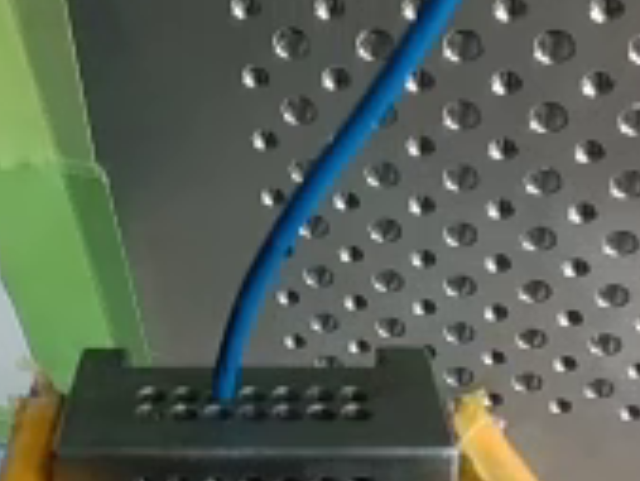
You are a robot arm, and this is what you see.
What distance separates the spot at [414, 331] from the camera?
The distance between the lens and the spot at [414, 331] is 34.5 centimetres.
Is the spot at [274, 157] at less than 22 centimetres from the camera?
no
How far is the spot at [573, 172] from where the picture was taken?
The picture puts the spot at [573, 172] at a depth of 29.2 centimetres.
